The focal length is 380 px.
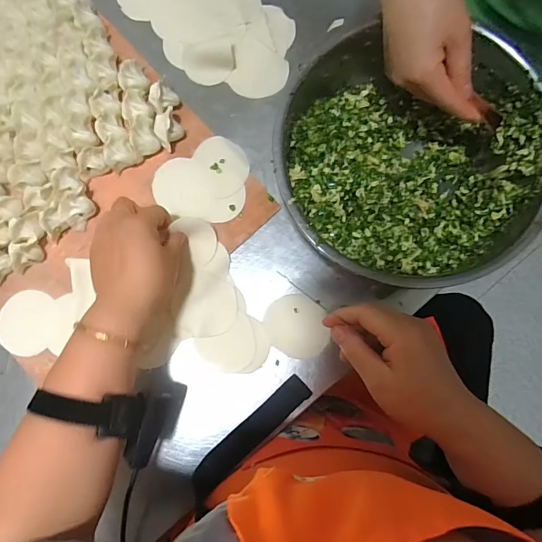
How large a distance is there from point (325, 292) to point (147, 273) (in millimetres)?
217

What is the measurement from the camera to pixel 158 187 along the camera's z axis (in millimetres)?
464

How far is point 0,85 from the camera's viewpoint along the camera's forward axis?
44.4cm

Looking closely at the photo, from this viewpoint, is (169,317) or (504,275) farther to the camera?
(504,275)

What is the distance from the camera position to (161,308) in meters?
0.43

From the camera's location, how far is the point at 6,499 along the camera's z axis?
249 millimetres

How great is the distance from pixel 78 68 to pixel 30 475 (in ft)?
1.43

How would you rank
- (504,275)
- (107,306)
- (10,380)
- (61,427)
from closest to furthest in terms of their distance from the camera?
(61,427), (107,306), (10,380), (504,275)

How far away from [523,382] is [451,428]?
109.5cm

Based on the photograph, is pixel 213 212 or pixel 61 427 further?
pixel 213 212

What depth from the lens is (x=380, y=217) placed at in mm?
451

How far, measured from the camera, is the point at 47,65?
458mm

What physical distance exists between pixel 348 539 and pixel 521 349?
117.8 centimetres

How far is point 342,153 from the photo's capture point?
0.44 m

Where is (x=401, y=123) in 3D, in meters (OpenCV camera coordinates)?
(0.155, -0.176, 0.482)

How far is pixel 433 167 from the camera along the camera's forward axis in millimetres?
487

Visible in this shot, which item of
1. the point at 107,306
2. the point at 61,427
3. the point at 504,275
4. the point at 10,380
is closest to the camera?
the point at 61,427

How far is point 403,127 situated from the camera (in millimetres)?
485

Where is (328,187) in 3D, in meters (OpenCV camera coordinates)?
(0.062, -0.090, 0.429)

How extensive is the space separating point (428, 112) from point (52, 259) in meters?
0.49

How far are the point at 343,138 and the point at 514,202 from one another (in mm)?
194

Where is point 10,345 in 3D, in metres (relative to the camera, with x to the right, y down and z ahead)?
(-0.313, 0.089, 0.432)

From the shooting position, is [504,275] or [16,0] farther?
[504,275]
